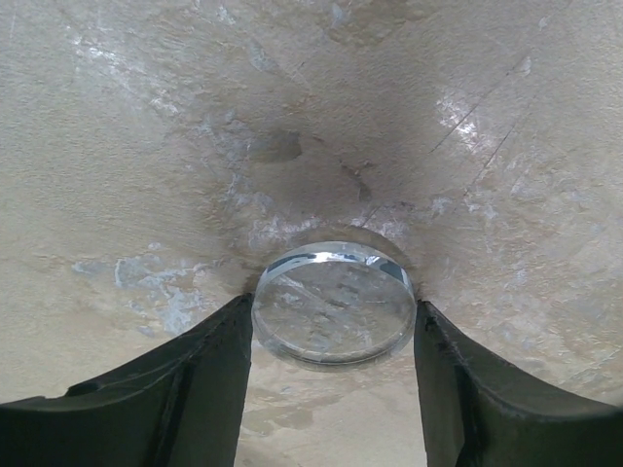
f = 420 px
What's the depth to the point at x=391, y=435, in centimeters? 20.5
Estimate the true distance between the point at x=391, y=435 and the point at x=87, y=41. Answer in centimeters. 20.1
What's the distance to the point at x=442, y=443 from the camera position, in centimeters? 9.2
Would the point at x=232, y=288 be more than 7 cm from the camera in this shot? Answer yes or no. Yes.
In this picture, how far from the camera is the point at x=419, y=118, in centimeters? 10.8
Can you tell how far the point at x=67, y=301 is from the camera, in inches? 6.2
